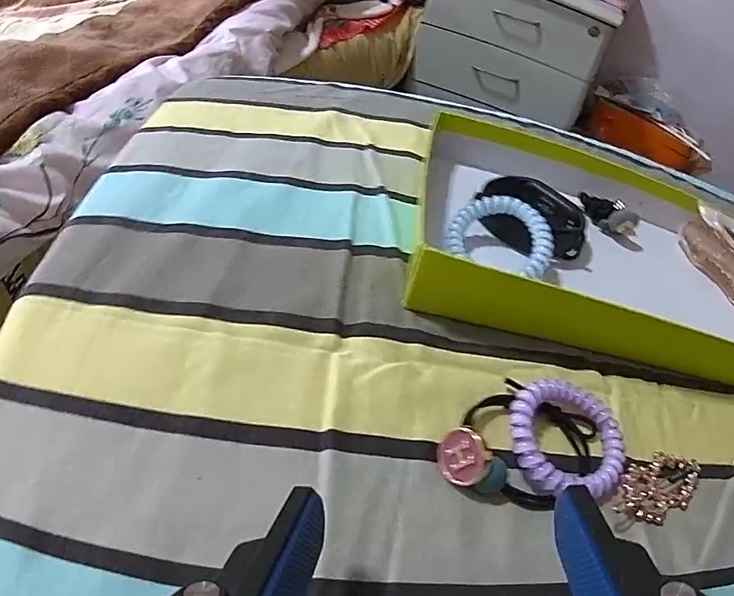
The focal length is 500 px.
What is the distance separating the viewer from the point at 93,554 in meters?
0.125

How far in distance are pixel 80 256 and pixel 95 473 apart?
11.4 centimetres

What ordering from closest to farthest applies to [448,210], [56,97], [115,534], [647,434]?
[115,534]
[647,434]
[448,210]
[56,97]

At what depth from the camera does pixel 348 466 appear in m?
0.160

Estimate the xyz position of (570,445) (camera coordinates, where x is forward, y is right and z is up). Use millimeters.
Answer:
(179, 81, -58)

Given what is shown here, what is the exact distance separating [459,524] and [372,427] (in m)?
0.046

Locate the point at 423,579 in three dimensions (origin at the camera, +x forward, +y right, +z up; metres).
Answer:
(0.135, 0.016, -0.087)

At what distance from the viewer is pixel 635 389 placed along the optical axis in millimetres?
204

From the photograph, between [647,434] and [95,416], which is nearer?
[95,416]

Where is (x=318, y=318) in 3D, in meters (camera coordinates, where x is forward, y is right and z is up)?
(0.205, -0.020, -0.008)

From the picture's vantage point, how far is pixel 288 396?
0.177 meters

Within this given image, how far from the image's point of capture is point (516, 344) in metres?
0.212

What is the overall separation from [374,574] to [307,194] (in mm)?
195

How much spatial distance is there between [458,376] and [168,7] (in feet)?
2.803

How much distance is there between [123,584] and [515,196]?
0.280 metres

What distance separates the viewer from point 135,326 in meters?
0.189

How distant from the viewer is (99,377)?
0.170 m

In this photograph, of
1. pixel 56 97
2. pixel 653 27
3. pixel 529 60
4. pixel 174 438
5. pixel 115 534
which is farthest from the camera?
pixel 653 27

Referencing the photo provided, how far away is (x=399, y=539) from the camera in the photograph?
0.144 metres

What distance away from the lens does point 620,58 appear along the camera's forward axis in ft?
3.893

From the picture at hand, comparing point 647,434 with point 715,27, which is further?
point 715,27

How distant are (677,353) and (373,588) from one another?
177 millimetres

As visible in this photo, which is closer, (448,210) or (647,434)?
(647,434)
